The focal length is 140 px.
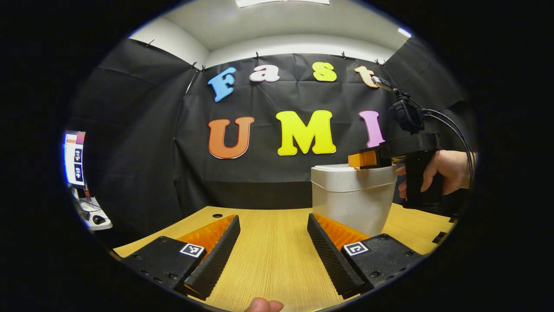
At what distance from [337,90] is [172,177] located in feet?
4.12

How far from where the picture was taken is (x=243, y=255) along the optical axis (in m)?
0.27

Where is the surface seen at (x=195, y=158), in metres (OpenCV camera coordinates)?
(-0.484, 0.005, 0.750)

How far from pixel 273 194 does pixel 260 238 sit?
0.38 meters

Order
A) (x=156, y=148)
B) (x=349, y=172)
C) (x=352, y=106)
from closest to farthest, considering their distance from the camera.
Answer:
(x=349, y=172) < (x=156, y=148) < (x=352, y=106)

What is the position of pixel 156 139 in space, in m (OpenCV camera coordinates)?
(-0.685, -0.124, 0.578)

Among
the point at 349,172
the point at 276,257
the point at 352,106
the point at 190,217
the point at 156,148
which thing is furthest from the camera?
the point at 352,106

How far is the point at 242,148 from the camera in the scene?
0.78m

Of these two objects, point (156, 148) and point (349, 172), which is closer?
point (349, 172)

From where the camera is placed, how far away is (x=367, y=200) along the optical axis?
21.5 centimetres

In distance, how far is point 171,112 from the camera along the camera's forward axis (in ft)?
2.21

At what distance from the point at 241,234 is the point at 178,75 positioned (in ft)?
3.90

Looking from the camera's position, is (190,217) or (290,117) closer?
(190,217)

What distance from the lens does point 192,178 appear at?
2.463 ft

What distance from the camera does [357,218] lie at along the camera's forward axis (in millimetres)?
215

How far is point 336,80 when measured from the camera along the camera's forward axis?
2.555 feet

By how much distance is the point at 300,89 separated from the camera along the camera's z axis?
794 mm

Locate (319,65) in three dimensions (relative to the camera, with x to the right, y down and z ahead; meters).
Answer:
(0.343, -0.803, 0.793)

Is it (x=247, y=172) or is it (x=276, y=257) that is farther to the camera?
(x=247, y=172)

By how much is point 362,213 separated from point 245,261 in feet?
0.99

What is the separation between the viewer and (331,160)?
0.73 metres

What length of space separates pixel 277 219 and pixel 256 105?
0.73m

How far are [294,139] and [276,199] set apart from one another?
39.8cm
